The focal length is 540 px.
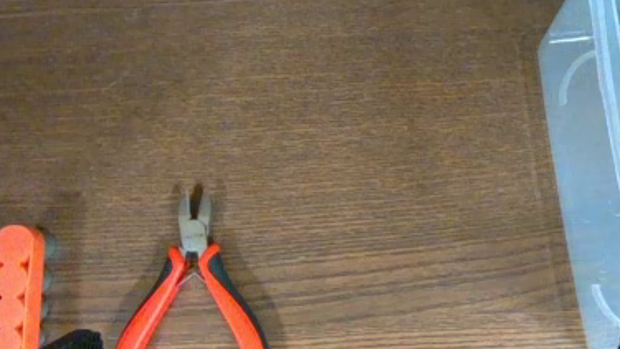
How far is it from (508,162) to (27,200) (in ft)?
0.798

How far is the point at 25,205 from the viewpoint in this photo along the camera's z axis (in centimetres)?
28.5

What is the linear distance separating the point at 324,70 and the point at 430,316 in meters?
0.135

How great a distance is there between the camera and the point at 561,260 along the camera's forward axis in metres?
0.250

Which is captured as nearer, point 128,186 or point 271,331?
point 271,331

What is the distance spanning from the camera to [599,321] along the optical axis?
0.778 feet

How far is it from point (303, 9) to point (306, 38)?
17 millimetres

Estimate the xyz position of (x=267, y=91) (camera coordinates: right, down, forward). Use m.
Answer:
(-0.021, -0.043, 0.282)

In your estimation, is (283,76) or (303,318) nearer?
(303,318)

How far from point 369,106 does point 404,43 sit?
0.128 feet

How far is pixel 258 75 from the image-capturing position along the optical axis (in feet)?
0.931

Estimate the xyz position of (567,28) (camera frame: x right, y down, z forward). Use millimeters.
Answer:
(122, -69, 242)

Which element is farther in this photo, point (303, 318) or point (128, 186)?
point (128, 186)

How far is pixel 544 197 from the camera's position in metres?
0.256

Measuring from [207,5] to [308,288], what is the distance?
0.521ft

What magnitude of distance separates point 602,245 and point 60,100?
277 mm

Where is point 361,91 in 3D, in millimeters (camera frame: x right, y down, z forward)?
(27, -43, 276)

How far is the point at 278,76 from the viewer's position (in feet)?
0.926

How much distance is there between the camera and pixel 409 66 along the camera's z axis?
275 mm

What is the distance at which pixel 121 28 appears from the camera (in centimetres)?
29.7

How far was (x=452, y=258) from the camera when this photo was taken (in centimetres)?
25.6
